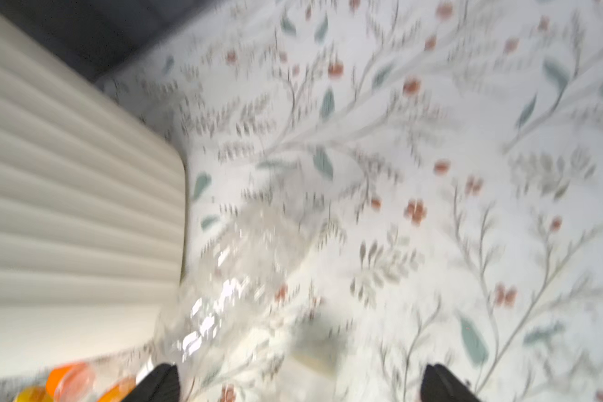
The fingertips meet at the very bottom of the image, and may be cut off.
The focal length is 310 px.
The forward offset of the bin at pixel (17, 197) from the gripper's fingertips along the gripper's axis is 3.5 in.
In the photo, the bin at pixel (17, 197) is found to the left of the gripper.
